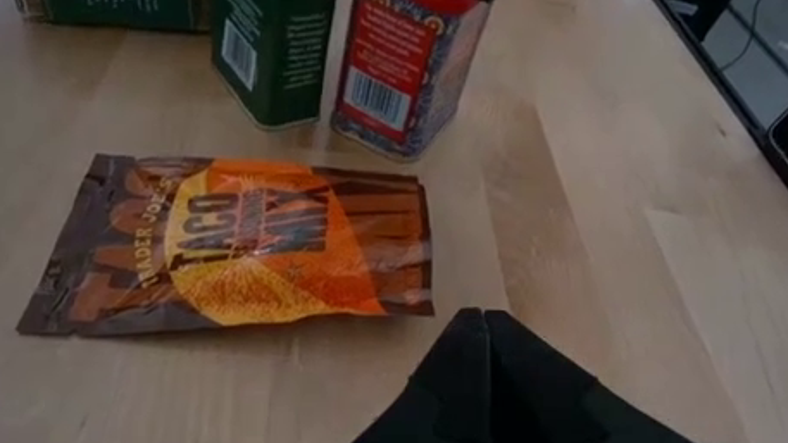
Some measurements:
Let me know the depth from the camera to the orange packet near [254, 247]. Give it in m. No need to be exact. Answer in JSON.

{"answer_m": 0.19}

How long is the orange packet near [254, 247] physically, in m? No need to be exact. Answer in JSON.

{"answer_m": 0.12}

